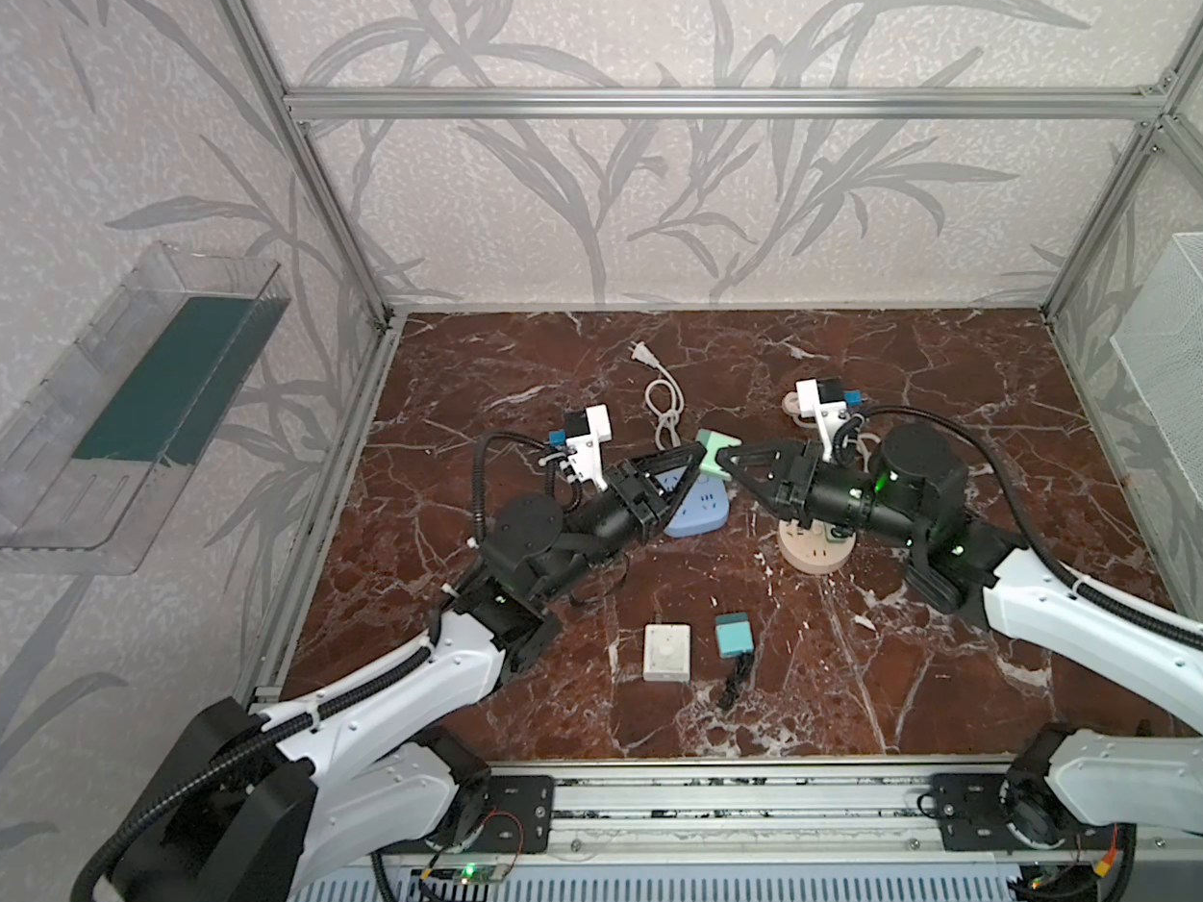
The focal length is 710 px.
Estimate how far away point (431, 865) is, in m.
0.706
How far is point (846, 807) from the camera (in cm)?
76.7
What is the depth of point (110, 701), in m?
0.704
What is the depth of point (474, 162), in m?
1.057
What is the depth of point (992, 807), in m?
0.752
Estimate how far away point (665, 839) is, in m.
0.742
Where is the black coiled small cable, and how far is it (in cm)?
(744, 662), 84.2 cm
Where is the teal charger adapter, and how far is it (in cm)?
(734, 631), 86.6 cm
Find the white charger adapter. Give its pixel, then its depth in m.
(666, 651), 0.840 m
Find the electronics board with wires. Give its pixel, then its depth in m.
(492, 848), 0.728 m
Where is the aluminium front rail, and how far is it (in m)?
(606, 812), 0.766 m
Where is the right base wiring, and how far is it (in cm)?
(1071, 898), 71.9 cm
